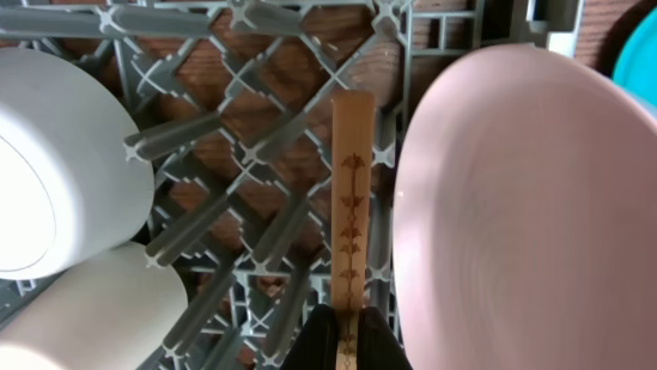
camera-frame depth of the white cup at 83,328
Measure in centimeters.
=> 20.0 cm
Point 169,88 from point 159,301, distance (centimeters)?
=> 12.8 cm
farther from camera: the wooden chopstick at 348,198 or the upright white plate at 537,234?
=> the upright white plate
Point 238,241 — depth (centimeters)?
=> 27.3 cm
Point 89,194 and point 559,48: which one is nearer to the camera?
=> point 559,48
